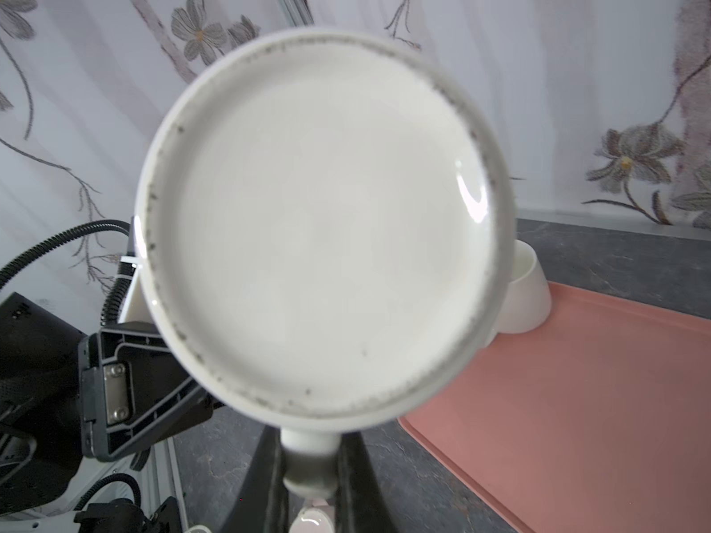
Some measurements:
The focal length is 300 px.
> If the pink tray located at column 576, row 424 were pushed to the right in the image, would it end up nearer the photo's centre?
no
> Seen through the back of a slide of this image, which side holds the pink tray located at column 576, row 424, left or right?
left
